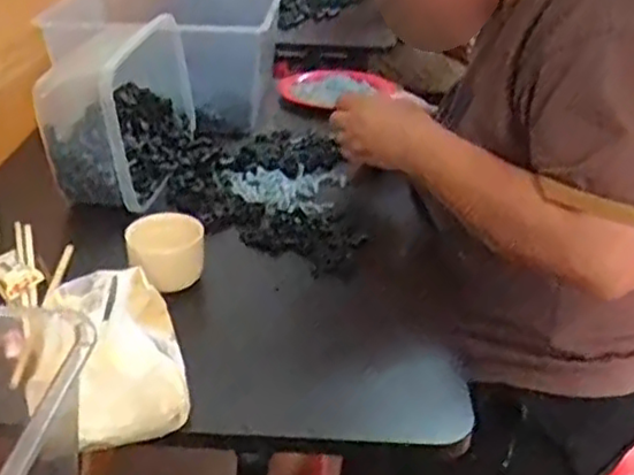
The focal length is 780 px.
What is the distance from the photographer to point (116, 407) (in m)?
0.514

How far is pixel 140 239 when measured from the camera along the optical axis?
68.2cm

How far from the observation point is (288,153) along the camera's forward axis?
964 mm

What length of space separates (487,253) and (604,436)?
0.248 m

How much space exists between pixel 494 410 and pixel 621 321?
0.538ft

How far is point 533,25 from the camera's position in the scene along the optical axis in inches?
27.06

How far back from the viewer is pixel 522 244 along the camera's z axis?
0.724 m

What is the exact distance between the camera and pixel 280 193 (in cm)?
86.0

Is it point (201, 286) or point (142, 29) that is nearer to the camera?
point (201, 286)

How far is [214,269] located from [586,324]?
1.159ft

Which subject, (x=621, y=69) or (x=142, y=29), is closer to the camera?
(x=621, y=69)

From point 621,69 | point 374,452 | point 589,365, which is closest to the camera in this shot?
point 374,452

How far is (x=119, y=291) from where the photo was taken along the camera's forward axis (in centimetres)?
57.0

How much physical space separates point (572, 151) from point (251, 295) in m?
0.323

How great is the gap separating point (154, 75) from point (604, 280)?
57.9 centimetres

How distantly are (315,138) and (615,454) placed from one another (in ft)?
1.644

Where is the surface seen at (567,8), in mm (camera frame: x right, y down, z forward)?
(207, -190, 657)

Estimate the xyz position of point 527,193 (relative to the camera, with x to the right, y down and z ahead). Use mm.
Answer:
(181, -38, 683)

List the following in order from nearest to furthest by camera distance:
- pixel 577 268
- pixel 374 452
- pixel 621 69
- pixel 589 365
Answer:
pixel 374 452
pixel 621 69
pixel 577 268
pixel 589 365

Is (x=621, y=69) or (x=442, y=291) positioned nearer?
(x=621, y=69)

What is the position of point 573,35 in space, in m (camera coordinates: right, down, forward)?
(0.213, -0.168, 0.660)

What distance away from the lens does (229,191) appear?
0.855 metres

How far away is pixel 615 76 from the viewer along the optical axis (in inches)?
24.45
